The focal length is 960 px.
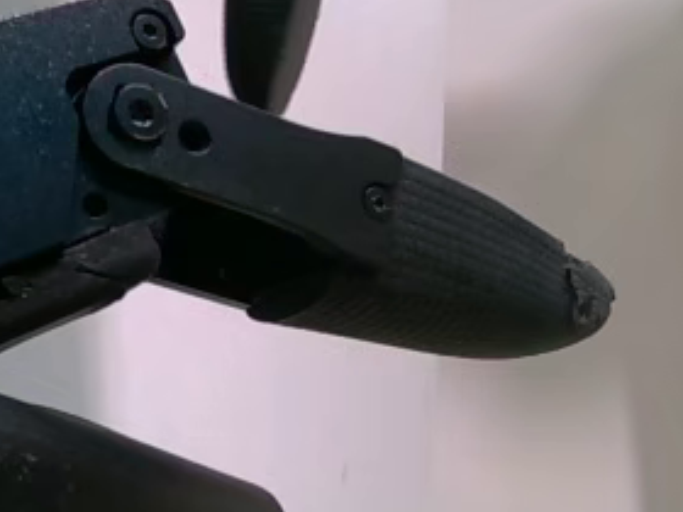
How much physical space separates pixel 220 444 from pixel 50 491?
277 mm

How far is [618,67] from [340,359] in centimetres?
56.1

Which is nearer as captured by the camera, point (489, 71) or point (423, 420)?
point (423, 420)

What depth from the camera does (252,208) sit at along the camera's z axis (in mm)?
90

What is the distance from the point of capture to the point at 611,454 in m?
0.819

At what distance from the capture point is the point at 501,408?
0.856 meters

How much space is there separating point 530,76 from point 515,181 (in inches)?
4.13

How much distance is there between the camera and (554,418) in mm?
841

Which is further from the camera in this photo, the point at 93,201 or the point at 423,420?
the point at 423,420

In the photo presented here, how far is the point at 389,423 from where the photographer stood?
533mm

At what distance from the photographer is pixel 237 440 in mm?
353

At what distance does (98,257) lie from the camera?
0.278 ft

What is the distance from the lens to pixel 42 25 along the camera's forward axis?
0.280ft

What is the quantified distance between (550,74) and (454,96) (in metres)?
0.089

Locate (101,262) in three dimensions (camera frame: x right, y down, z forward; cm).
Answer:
(-2.2, 0.1, 8.5)

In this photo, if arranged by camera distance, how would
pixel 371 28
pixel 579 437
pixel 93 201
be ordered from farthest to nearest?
pixel 579 437
pixel 371 28
pixel 93 201

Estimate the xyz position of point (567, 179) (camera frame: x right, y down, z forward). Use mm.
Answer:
(200, -69, 898)

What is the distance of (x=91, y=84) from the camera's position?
0.280 ft

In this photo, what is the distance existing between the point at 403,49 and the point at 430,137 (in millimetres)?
77

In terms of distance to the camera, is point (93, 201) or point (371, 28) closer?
point (93, 201)

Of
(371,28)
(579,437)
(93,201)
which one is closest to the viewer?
(93,201)

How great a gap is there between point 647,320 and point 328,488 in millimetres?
485

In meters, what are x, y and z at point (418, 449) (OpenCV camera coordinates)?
(0.045, 0.116, 0.586)
